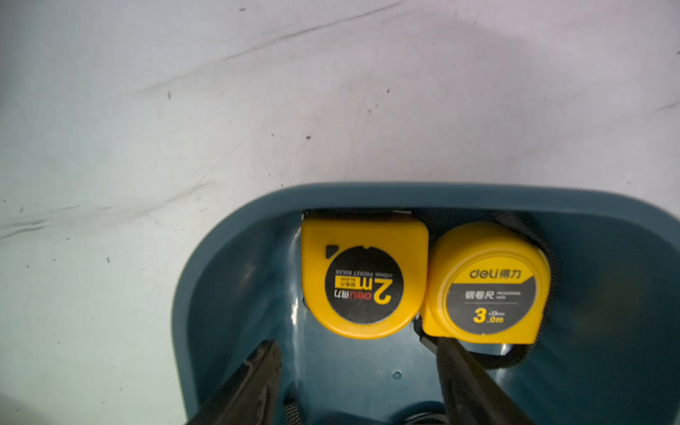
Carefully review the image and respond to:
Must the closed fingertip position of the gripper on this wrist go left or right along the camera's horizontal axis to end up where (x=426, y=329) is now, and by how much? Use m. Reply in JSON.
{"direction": "right", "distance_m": 0.038}

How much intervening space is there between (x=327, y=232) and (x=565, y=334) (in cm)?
12.2

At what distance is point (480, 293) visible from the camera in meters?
0.106

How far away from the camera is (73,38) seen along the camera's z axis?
0.107 m

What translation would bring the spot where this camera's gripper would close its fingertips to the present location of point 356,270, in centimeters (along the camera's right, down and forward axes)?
(0.3, -2.7, 0.9)

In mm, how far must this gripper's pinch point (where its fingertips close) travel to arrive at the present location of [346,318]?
15

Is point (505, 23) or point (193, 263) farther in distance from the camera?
point (505, 23)

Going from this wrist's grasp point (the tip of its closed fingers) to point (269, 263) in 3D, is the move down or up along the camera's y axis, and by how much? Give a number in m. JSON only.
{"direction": "up", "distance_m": 0.026}

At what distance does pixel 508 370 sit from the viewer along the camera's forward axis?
0.146m

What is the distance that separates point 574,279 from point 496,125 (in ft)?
0.242

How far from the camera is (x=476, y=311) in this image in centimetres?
10.8

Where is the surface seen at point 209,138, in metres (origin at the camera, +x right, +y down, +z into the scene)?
(-0.069, -0.034, 0.117)

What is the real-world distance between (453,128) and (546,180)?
0.053 m

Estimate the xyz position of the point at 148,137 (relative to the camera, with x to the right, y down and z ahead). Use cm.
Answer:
(-9.9, -3.5, 11.7)

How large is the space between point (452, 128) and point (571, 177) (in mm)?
64

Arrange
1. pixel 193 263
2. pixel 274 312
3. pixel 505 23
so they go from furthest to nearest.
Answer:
pixel 274 312 > pixel 505 23 > pixel 193 263

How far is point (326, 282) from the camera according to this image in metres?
0.106

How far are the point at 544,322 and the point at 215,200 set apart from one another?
0.597 ft

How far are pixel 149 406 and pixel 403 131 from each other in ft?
0.780

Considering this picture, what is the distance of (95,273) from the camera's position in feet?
0.456

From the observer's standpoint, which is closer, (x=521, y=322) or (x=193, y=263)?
(x=193, y=263)

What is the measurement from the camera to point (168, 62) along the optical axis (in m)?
0.109

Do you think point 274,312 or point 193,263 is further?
point 274,312

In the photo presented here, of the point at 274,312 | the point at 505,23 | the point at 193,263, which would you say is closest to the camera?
the point at 193,263

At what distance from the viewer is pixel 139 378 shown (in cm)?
15.9

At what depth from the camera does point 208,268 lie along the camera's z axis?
6.9cm

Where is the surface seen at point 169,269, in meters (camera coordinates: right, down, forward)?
(-0.103, 0.031, 0.137)
